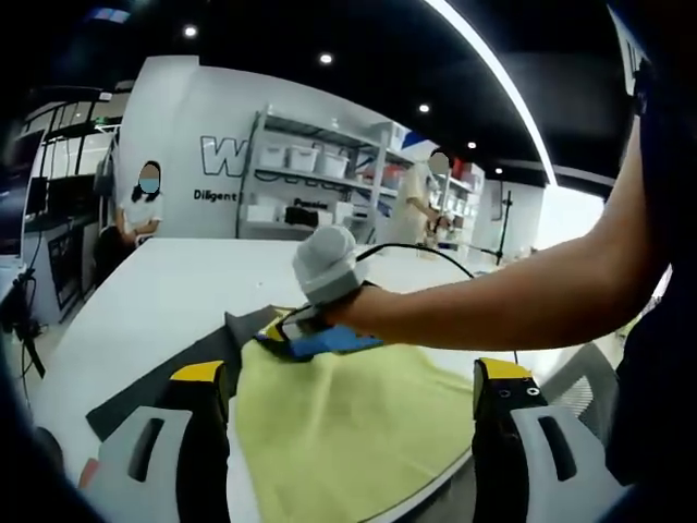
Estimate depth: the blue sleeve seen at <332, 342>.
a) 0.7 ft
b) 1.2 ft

b

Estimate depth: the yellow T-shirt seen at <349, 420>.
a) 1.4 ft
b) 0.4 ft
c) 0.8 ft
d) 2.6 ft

c

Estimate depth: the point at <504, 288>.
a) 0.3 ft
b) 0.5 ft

b

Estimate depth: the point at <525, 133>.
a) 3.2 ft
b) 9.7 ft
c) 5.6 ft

b

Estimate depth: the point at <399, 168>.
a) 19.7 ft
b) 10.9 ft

b

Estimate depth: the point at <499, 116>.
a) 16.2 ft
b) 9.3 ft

b

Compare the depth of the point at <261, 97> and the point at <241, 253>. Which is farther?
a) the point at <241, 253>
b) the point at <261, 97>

b

